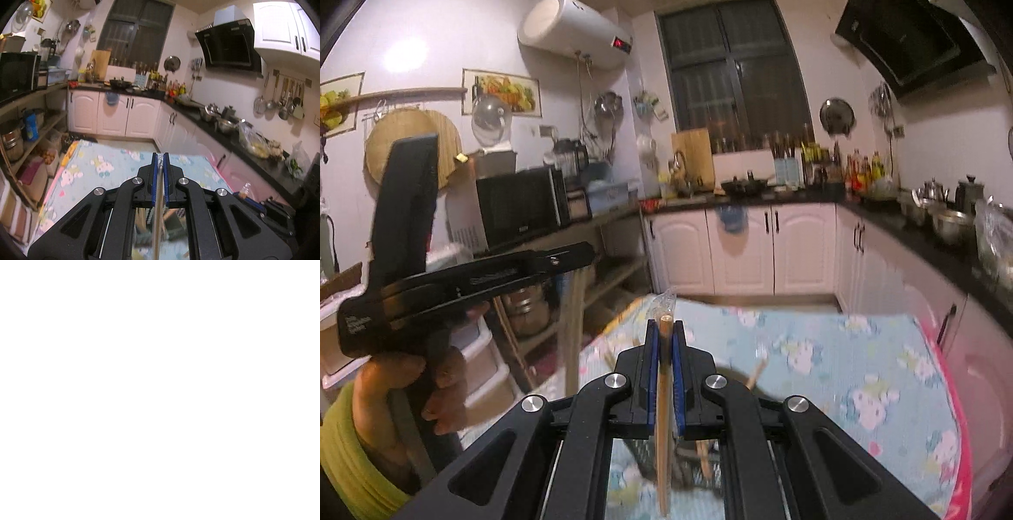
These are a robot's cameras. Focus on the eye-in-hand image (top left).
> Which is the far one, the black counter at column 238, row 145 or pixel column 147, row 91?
My answer is pixel column 147, row 91.
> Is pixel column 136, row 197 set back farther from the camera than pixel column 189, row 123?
no
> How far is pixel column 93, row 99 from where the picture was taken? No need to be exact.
Close to 1.34 m.
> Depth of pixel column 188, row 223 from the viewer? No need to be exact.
About 0.05 m from the camera.
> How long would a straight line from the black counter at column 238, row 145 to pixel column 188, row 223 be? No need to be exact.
Just about 0.68 m.
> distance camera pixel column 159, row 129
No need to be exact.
Maybe 1.64 m.
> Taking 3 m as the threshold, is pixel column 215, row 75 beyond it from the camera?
no
